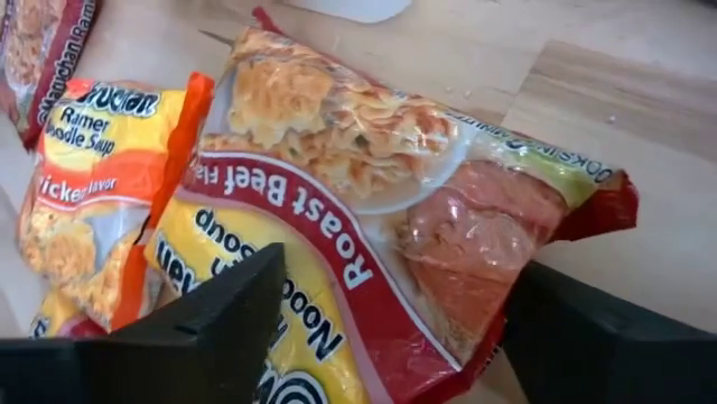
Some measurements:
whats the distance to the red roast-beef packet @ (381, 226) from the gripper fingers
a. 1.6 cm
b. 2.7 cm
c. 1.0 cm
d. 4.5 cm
b
